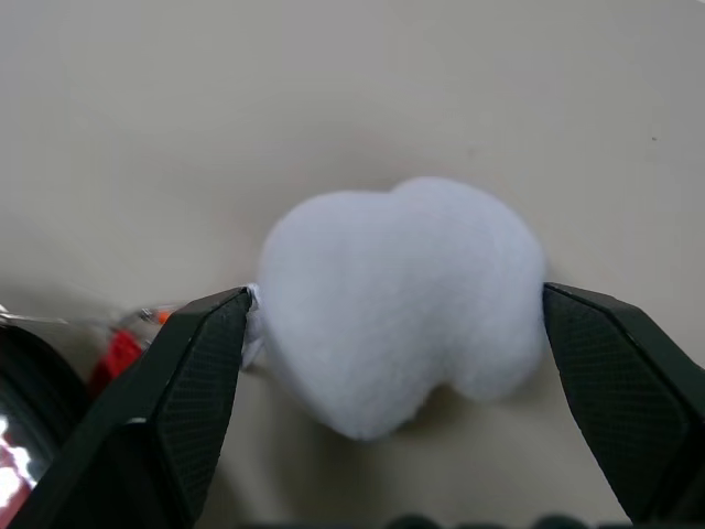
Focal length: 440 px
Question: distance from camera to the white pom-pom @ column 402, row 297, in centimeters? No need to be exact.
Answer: 8

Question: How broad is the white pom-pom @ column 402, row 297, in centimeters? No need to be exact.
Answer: 6

